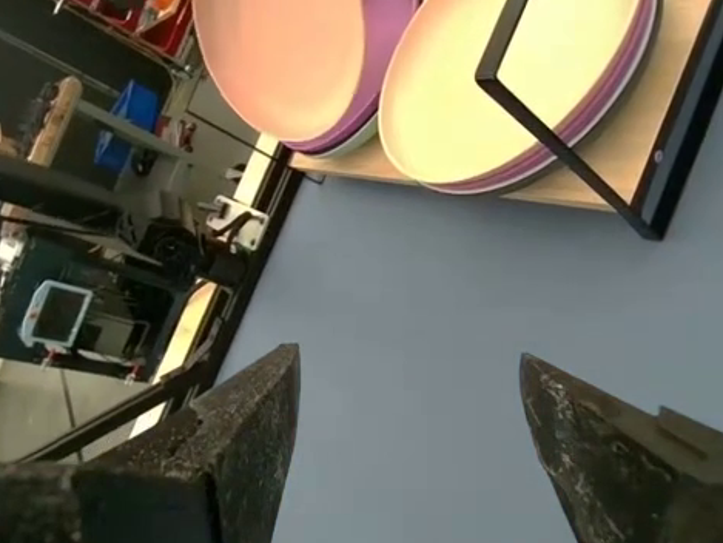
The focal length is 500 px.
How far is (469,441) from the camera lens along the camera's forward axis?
1.152 ft

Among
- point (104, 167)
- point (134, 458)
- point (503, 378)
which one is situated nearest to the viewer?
point (134, 458)

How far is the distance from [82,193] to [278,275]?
23.0cm

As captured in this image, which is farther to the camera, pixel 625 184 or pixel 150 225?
pixel 150 225

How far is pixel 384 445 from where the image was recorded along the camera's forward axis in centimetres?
40.4

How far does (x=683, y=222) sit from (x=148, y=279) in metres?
2.76

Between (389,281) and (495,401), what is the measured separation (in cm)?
15.8

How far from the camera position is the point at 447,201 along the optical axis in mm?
444

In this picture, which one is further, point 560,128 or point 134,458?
point 560,128

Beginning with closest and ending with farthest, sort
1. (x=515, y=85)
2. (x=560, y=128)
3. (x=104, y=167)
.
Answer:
1. (x=560, y=128)
2. (x=515, y=85)
3. (x=104, y=167)

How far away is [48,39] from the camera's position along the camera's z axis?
3.59 meters

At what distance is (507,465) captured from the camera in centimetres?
32.5

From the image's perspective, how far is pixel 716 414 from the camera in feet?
0.84

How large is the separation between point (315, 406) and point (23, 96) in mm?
4089

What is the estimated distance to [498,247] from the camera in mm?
388

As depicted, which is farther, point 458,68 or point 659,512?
point 458,68

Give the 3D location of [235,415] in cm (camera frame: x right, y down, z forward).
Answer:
(-1.8, 2.1, 7.1)

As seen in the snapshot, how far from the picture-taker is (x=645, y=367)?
0.29m

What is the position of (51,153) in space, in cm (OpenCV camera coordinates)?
(-139.2, -52.9, 221.7)

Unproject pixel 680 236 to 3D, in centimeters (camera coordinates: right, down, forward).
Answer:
(18.8, -2.0, 29.5)

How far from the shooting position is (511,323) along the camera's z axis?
1.176ft

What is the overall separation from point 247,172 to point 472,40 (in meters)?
0.49

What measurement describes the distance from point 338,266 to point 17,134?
2665 mm
